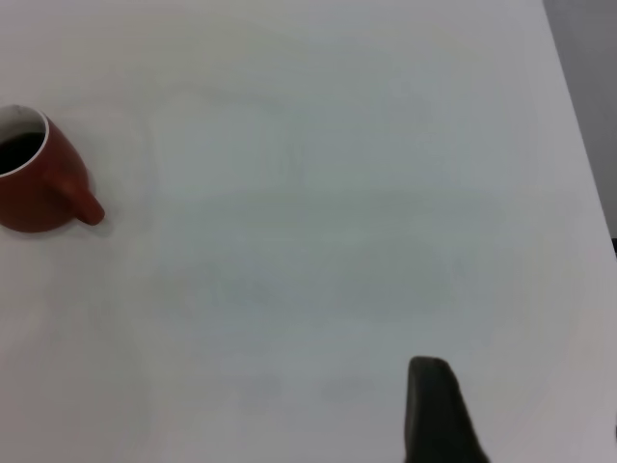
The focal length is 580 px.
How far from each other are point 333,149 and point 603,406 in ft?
1.07

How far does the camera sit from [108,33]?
0.67 meters

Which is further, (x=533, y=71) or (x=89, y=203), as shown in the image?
(x=533, y=71)

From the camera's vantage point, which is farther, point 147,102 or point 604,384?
point 147,102

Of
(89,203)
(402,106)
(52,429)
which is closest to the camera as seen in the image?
(52,429)

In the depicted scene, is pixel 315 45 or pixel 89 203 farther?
pixel 315 45

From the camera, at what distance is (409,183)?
0.57 m

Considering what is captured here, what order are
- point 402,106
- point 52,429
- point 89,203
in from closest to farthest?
point 52,429, point 89,203, point 402,106

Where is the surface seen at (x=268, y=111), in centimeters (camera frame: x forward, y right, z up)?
(61.0, -3.6, 13.0)

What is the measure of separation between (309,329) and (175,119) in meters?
0.27

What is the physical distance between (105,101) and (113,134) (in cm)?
4.5

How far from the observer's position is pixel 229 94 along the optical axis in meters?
0.62

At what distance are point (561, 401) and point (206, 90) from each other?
0.45 metres

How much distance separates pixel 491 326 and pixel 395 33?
1.159 ft

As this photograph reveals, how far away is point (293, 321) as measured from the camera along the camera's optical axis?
498 mm

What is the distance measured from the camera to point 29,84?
2.062ft

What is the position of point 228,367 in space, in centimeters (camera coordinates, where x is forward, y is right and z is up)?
(47.9, -6.1, -10.7)

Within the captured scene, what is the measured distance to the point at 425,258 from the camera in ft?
1.73

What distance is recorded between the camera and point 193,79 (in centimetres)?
63.2

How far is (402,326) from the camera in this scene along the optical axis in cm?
49.6

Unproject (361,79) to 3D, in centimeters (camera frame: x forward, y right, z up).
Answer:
(63.2, 6.2, 16.9)

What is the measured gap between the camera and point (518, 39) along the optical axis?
2.166ft

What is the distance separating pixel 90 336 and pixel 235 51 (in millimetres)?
345
